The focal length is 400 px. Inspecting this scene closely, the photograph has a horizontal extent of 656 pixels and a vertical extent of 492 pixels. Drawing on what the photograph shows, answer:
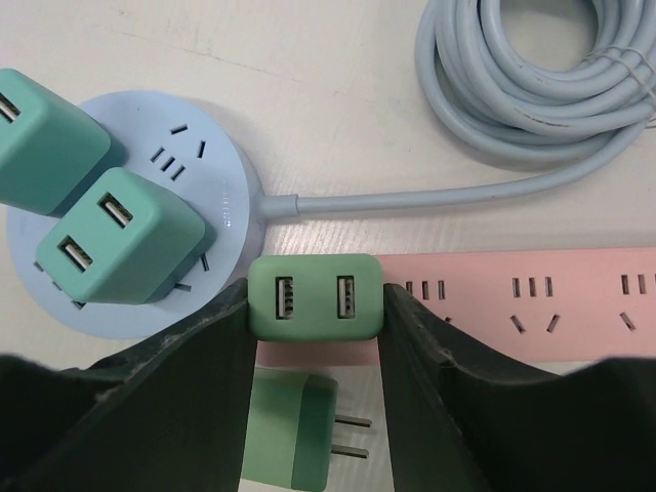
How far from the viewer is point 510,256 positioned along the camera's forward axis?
16.0 centimetres

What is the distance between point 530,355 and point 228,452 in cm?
11.9

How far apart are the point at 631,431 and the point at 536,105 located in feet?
0.511

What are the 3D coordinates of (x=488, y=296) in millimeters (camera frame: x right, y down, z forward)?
(64, 21, 159)

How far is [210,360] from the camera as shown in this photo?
0.272 ft

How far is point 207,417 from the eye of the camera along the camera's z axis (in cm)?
8.0

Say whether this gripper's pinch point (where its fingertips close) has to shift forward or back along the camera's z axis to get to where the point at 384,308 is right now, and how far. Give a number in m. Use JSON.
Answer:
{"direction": "back", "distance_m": 0.027}

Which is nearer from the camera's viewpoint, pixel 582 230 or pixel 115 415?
pixel 115 415

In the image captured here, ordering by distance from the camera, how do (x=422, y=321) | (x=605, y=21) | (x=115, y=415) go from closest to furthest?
(x=115, y=415) < (x=422, y=321) < (x=605, y=21)

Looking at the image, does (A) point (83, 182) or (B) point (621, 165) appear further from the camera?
(B) point (621, 165)

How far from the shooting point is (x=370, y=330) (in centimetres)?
11.9

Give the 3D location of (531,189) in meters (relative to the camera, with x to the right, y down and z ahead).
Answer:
(0.086, -0.022, 0.167)

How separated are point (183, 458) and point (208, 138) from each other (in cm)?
13.1

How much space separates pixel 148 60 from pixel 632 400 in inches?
9.14

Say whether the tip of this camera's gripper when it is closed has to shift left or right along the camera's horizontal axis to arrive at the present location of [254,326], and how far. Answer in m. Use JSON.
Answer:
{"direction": "left", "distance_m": 0.019}

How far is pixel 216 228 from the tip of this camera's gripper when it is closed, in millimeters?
51

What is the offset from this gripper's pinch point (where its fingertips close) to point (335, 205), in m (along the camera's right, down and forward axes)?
(0.007, -0.035, 0.025)

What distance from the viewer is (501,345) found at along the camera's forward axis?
0.514ft

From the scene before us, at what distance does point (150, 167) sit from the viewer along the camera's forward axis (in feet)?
0.554

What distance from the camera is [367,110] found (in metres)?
0.196

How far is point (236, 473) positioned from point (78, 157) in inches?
4.75

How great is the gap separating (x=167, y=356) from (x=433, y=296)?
0.109 meters

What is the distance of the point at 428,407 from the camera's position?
0.242 feet

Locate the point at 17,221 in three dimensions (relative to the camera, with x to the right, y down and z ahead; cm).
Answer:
(-13.1, -0.9, 16.9)

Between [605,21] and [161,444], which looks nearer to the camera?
[161,444]

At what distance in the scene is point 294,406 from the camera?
6.28 inches

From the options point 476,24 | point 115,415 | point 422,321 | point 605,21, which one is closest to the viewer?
point 115,415
